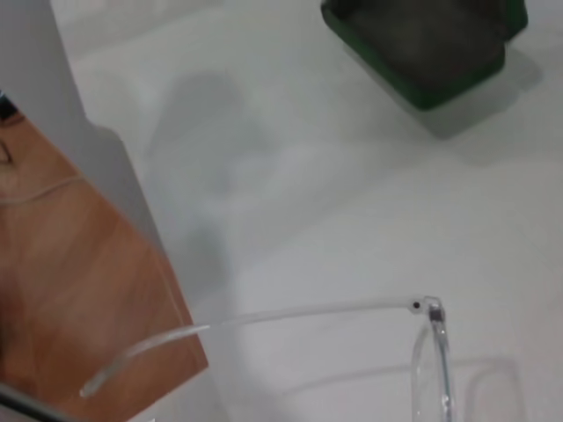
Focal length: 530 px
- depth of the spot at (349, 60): 469mm
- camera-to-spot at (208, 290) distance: 369mm
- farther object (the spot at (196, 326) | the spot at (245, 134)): the spot at (245, 134)
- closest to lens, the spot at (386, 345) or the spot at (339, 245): the spot at (386, 345)
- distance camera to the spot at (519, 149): 366mm
